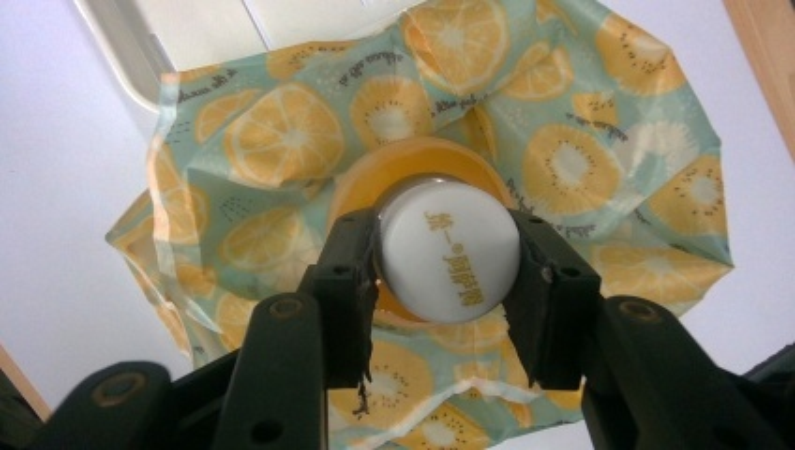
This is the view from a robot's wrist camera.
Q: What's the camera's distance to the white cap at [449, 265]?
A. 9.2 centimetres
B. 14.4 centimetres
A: A.
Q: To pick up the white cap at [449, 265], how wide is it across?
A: 3.1 centimetres
